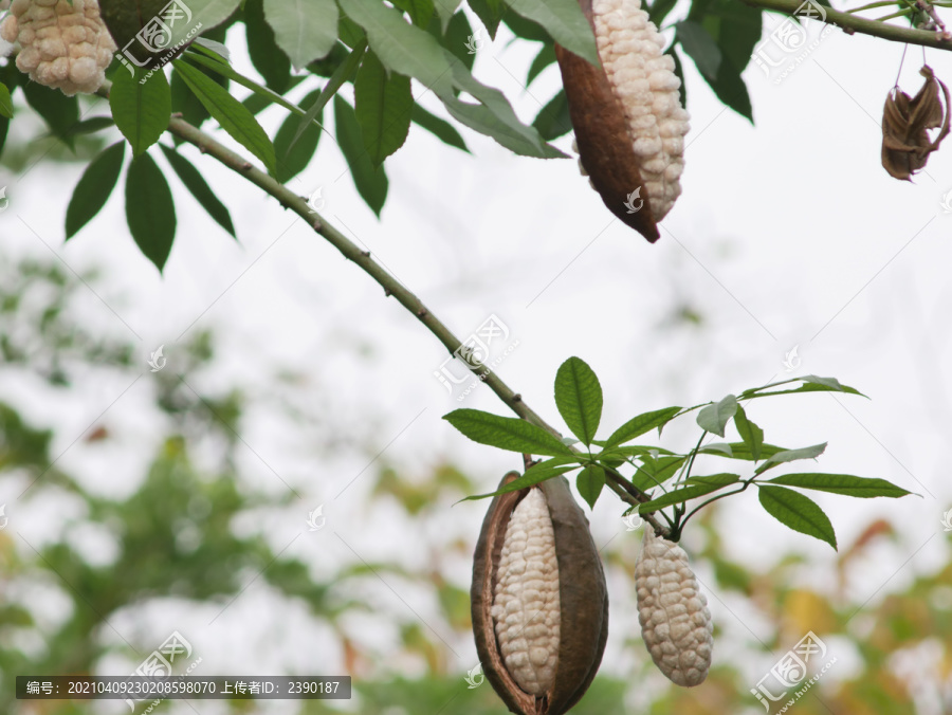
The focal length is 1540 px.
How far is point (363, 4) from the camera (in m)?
0.845
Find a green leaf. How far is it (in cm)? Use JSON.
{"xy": [842, 484], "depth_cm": 96.9}
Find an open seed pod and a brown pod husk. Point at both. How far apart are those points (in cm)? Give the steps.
Open seed pod: at (673, 612), depth ≈ 97.3 cm
Brown pod husk: at (604, 141), depth ≈ 89.3 cm
Gap across the image ≈ 29.1 cm
Depth gap = 97.3 - 89.3 = 8.0 cm
Total distance = √(gap across the image² + depth gap²) = √(29.1² + 8.0²) = 30.2 cm
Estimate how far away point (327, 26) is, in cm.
80.8
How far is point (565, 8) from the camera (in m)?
0.837
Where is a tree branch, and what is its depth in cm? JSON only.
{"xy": [384, 280], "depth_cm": 108.4}
